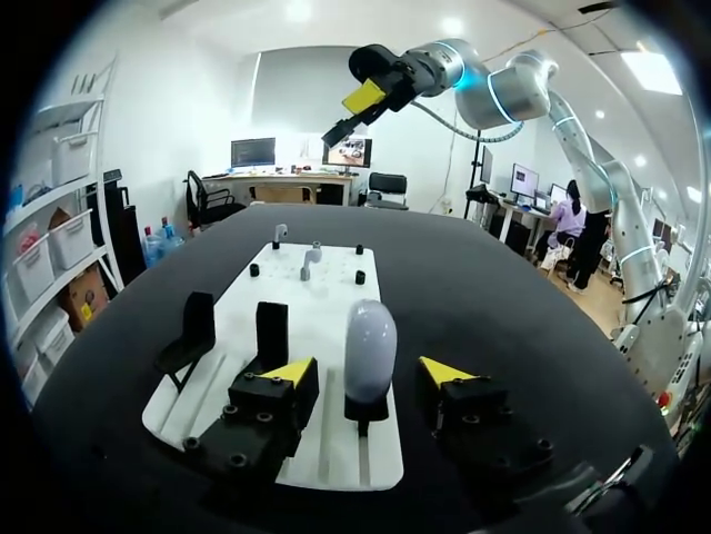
In terms of distance from the camera, by what margin does the white board at pixel [322, 290] exceed the earbud case at pixel [369, 348] (centimetres)?
Answer:
14 centimetres.
Would you say pixel [173, 361] sits under 4.9 centimetres away from the camera?
Answer:
No.
is pixel [266, 243] closer than 19 centimetres to the camera
Answer:
No.
i need the depth for pixel [526, 140]
Report lengths in centimetres.
Answer:
224 centimetres.
Which is nearer to the camera, would you say: pixel [339, 96] or pixel [461, 165]?
Answer:
Pixel [339, 96].
